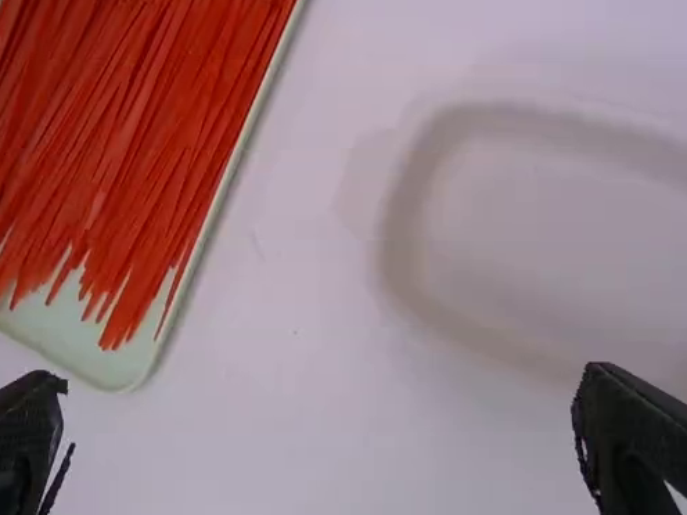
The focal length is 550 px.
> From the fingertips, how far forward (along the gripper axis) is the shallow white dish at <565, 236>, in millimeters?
190
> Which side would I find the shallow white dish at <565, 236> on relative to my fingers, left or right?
right
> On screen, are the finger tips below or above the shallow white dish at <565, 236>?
below
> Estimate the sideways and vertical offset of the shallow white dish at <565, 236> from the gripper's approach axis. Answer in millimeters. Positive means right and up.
(135, -76)
